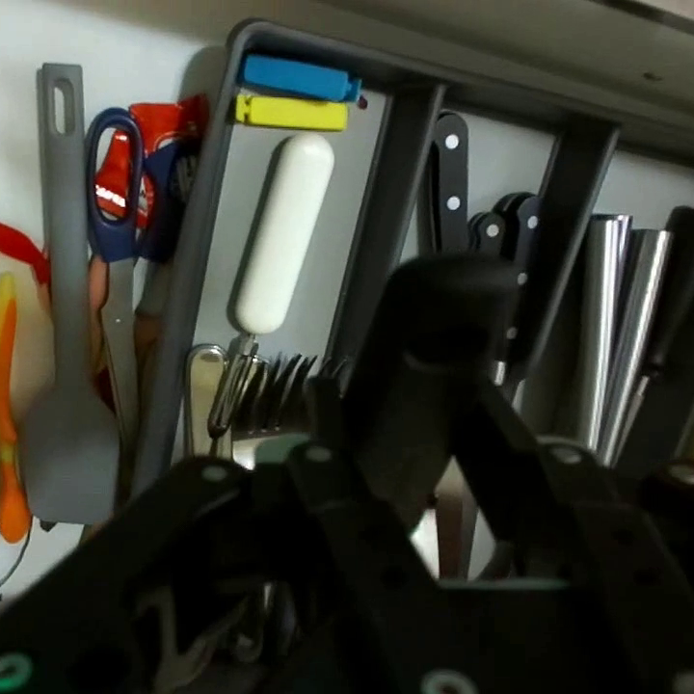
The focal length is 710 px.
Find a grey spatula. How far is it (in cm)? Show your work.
Location: (67, 432)
Edges: (67, 521), (80, 67)
Apparent size = √((80 - 67)² + (521 - 67)²) = 454 px
Actual size ≈ 25.6 cm
Depth = focal length × actual size / apparent size = 710 × 25.6 / 454 = 40.0 cm
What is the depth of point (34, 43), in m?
0.36
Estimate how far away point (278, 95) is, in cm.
36.6
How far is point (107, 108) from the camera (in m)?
0.38
